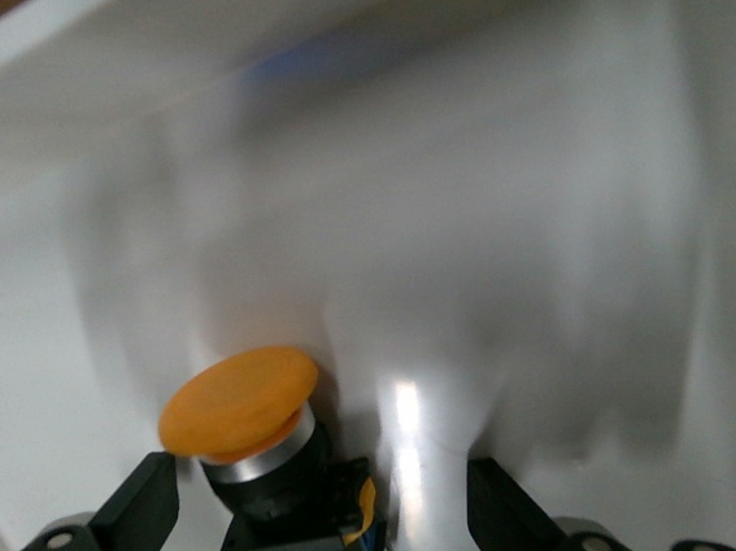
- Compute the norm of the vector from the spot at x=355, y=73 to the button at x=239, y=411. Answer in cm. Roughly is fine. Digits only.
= 8
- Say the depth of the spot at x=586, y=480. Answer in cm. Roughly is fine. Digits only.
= 14
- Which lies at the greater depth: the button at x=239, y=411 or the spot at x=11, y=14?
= button at x=239, y=411
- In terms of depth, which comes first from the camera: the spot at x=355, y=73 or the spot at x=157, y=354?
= spot at x=355, y=73
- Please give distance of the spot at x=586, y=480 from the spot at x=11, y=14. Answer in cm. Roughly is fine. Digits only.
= 16
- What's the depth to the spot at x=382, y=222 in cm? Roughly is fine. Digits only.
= 12
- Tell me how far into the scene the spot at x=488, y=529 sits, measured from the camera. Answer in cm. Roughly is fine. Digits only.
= 13
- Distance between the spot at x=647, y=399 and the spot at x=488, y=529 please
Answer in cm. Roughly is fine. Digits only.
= 5
